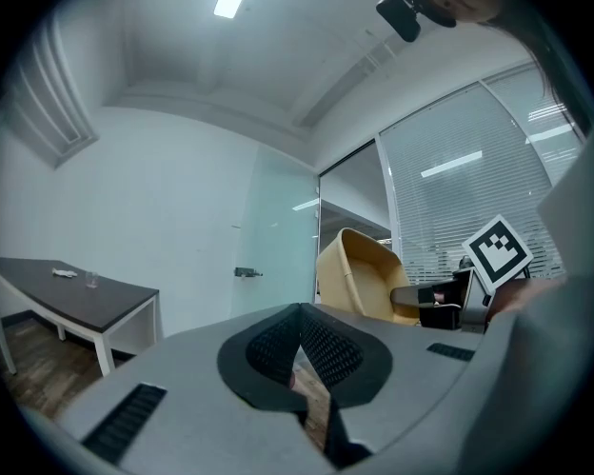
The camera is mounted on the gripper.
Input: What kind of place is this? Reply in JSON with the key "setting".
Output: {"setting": "indoor room that looks like an office"}
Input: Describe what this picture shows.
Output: A wide-angle view from a gripper looks across a white-walled room with a table on the left, a glass door in the middle and a yellow container on the right.
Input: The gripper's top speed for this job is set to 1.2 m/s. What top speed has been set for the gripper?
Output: The gripper's top speed is set to 1.2 m/s.
Input: Point (403,181) is how far from the container seen at (360,273) in metres? Just the number.
Output: 1.28
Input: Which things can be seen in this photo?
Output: There is a gripper, a dark-topped table, a glass door, a yellow bin-like container, a black and white square marker, window blinds and a ceiling light.
